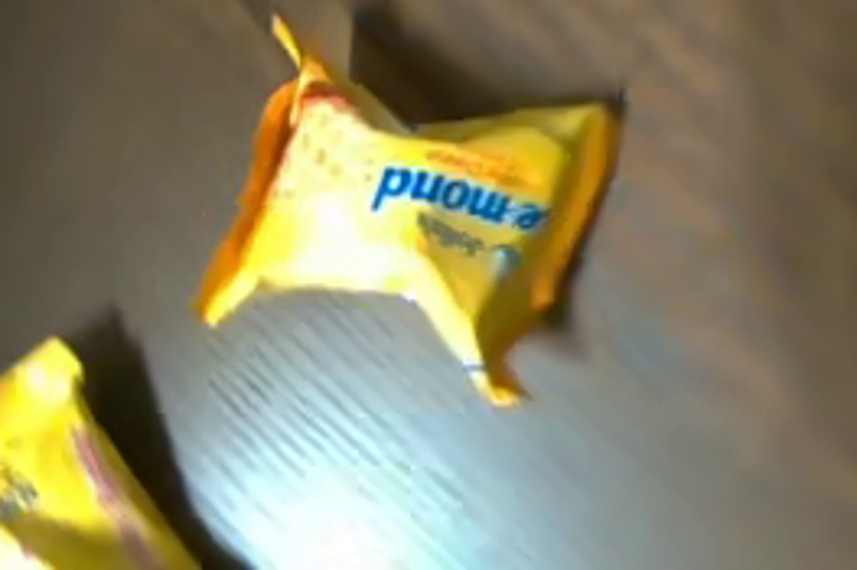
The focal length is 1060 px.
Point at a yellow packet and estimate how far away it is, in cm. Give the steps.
Location: (431, 216)
Endpoints: (253, 171), (567, 258)
Apparent span = sqrt((567 - 253)^2 + (258 - 171)^2) = 326 px
True span ≈ 6.4 cm
Distance from the camera = focal length * true span / apparent span = 1060 * 6.4 / 326 = 20.8 cm
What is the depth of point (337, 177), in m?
0.195
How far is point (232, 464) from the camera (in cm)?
24.3
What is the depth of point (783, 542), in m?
0.218
